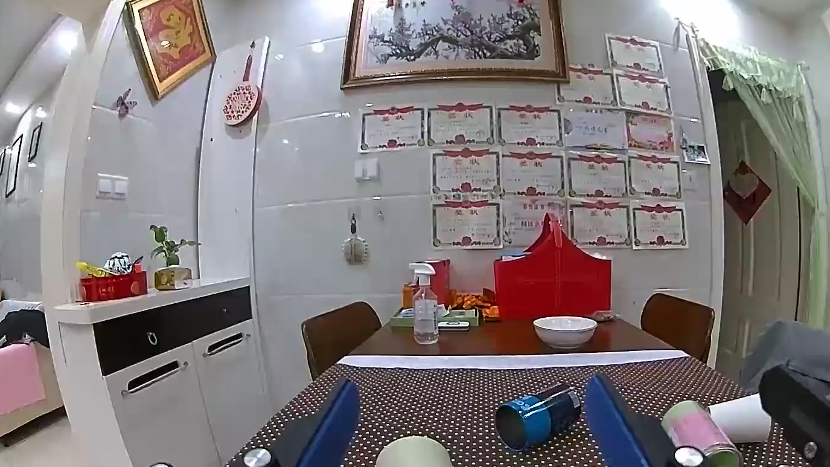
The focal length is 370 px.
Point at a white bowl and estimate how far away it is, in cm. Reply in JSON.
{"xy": [565, 331], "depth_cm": 90.4}
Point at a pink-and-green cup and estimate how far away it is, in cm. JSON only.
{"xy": [703, 435], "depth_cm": 32.7}
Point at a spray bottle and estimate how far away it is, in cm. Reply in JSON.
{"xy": [425, 305], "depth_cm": 101.0}
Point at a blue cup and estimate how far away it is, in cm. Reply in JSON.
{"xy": [538, 417], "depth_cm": 44.8}
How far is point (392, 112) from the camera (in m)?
1.424
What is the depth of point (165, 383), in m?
0.890
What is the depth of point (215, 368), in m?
1.190
